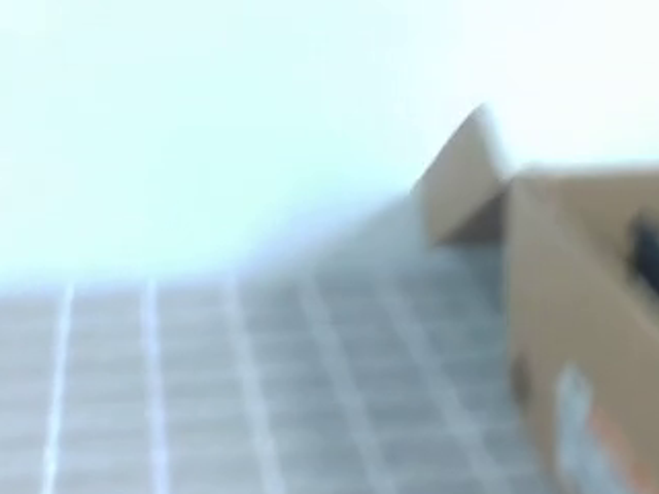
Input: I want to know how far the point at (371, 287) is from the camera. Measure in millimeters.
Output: 756 millimeters
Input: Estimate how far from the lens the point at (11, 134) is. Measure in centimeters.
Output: 70.9 centimeters
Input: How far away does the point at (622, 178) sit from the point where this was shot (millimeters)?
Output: 574 millimeters
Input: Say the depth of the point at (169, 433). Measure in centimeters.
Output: 59.2 centimeters
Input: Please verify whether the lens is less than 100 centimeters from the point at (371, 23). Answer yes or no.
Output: yes
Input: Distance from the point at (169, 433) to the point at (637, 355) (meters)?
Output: 0.248 meters
